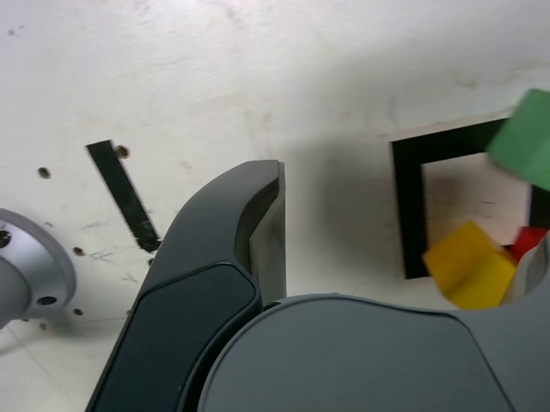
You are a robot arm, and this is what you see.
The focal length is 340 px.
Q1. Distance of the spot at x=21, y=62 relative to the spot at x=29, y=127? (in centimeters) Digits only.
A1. 4.1

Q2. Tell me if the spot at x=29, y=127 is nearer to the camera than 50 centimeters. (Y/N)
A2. Y

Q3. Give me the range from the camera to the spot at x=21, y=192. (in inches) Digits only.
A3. 9.6

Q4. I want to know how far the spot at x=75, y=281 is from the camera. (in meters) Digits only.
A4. 0.273

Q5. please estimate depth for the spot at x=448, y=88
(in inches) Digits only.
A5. 7.0

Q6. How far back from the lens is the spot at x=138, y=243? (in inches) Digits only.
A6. 10.0

